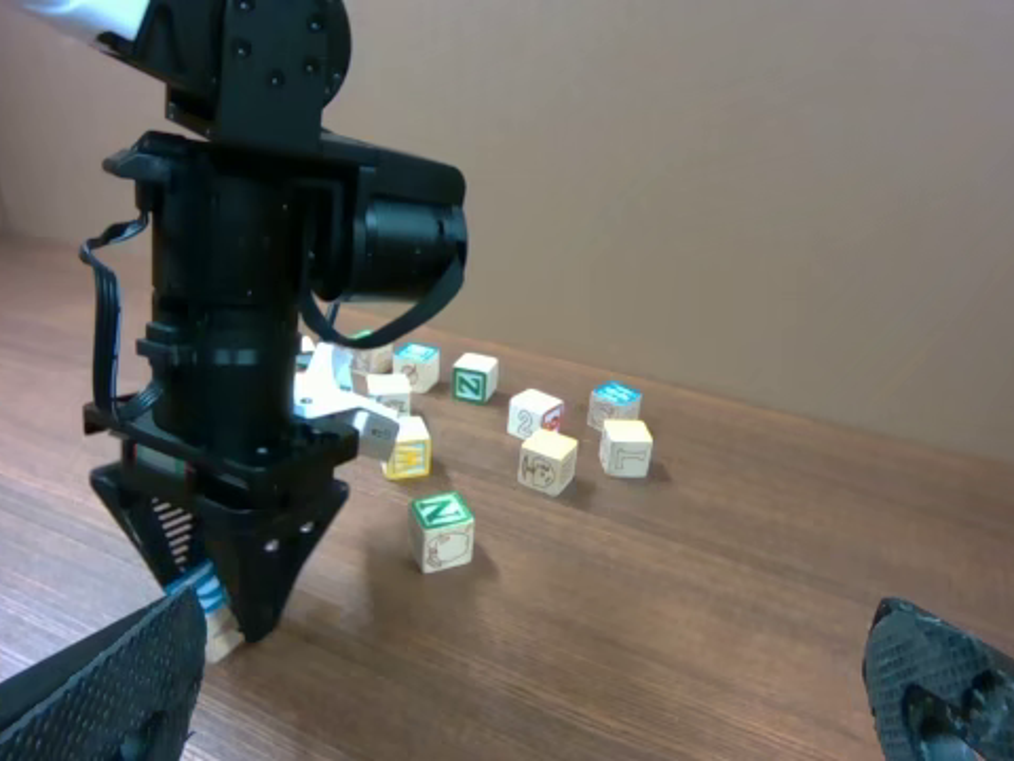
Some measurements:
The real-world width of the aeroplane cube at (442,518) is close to 0.035 m.
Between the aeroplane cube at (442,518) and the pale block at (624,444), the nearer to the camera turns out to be the aeroplane cube.
